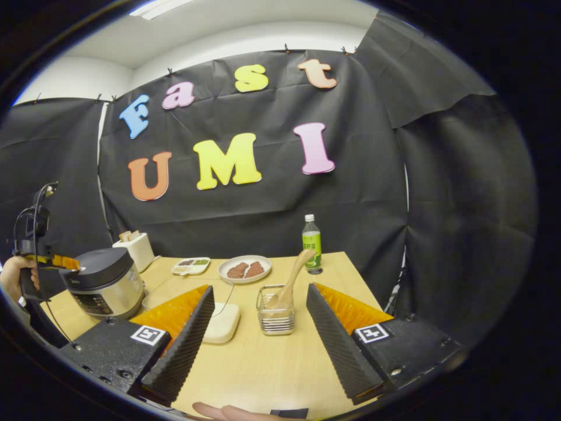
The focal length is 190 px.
Q1. how far away is point (336, 117) from the camera in this shot
Answer in a sentence.
A1. I'd estimate 85.9 centimeters.

Q2. Estimate the distance that separates point (227, 266) and point (336, 117). Tell me briefly.
A2. Around 98.1 centimeters, point to point.

Q3. How much distance lies between point (283, 349) and point (308, 323), point to point? Answer in a sentence.
A3. My estimate is 10.8 centimeters.

Q4. point (308, 323) further from lens than point (283, 349)
(Y/N)
A4. Y

